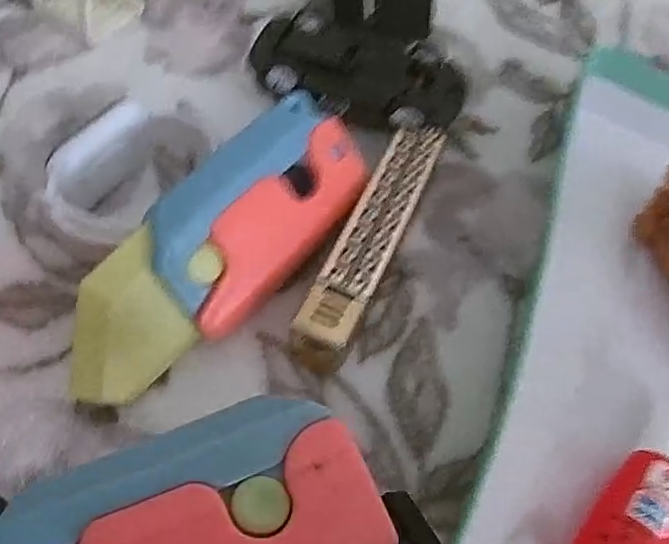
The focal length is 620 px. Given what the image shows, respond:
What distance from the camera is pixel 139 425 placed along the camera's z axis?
16.5 cm

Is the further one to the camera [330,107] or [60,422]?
[330,107]

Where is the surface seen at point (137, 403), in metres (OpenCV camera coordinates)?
(-0.057, 0.038, 0.168)

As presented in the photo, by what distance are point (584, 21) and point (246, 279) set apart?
0.212 m

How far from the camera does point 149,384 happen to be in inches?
6.47

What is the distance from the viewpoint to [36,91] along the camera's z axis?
0.757 ft

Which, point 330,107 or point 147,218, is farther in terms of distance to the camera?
point 330,107

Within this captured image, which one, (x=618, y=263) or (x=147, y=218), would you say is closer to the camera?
(x=147, y=218)

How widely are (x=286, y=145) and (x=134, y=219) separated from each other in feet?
0.205

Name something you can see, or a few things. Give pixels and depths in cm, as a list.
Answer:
- gold comb [372, 252]: 17.3 cm
- black toy car [362, 52]: 20.6 cm
- red bottle [621, 531]: 13.5 cm
- white watch [98, 172]: 18.7 cm

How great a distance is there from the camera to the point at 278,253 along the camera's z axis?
0.174 meters

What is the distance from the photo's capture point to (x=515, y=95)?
233 millimetres

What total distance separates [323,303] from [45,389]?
88 millimetres

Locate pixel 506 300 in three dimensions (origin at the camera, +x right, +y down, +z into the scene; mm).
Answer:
(55, 8, 190)

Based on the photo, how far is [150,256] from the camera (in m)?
0.158

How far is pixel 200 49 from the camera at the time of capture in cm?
24.1

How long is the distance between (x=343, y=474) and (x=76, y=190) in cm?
13.2

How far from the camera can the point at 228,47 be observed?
24.2cm
